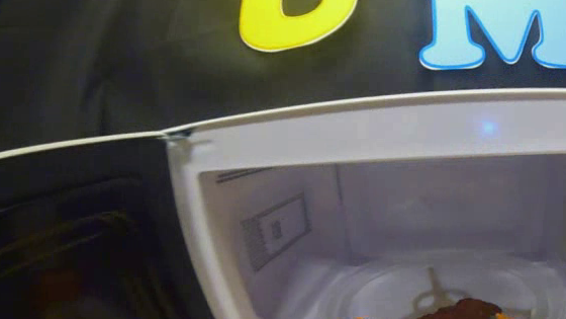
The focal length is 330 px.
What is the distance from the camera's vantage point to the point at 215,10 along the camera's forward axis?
2.325 feet

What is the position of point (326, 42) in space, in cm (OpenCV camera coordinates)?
(6.2, -24.5, 57.5)

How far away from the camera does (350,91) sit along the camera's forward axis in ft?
1.814

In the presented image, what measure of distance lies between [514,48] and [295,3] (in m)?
0.430

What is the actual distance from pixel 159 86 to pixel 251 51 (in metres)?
0.272

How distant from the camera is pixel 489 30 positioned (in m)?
0.441

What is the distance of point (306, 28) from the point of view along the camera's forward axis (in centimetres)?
59.6

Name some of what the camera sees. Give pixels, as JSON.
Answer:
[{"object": "glass turntable", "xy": [468, 292]}]

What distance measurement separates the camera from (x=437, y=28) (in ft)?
1.585

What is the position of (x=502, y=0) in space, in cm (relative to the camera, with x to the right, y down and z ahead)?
(33.9, -34.2, 42.9)

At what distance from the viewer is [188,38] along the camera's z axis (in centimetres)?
73.6

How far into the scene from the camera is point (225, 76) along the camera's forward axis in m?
0.675

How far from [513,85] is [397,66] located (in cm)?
19.8

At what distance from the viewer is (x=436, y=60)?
48.4 cm

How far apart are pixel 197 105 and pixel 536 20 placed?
68.3 cm
